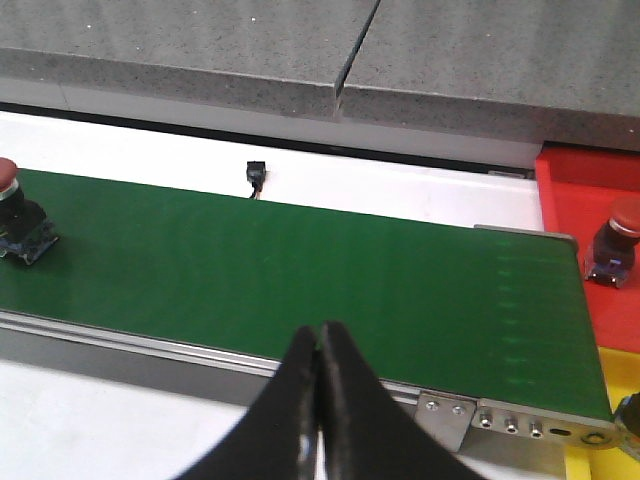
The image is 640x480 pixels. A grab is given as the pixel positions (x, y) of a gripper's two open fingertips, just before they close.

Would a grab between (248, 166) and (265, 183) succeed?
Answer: No

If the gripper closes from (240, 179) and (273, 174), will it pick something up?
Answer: Yes

